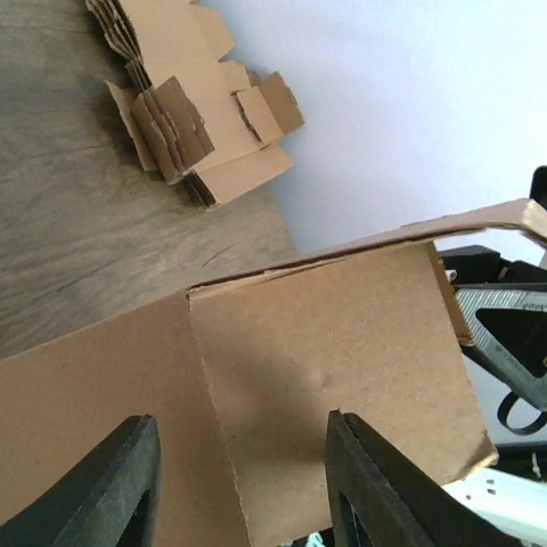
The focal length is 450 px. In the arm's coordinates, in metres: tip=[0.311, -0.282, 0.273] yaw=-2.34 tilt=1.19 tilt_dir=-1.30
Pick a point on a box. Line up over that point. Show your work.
Box: pixel (242, 361)
Going straight down, the gripper lands at: (205, 444)
Gap right in the image ~ -0.002 m
Gap up in the image ~ 0.016 m
Image right, in the arm's axes = (cos(yaw), sin(yaw)) = (cos(-2.34), sin(-2.34)) = (-0.696, -0.718)
Image up, in the arm's axes = (-sin(yaw), cos(yaw)) = (0.718, -0.696)
Move = gap right * image right + gap up * image up = -0.002 * (-0.696, -0.718) + 0.016 * (0.718, -0.696) = (0.013, -0.010) m
Goal = tip + move = (0.311, -0.282) + (0.013, -0.010) = (0.324, -0.292) m
Distance to move = sqrt(0.013**2 + (-0.010)**2) = 0.016 m
Already lined up (within 0.02 m)? 0.016 < 0.02, so yes
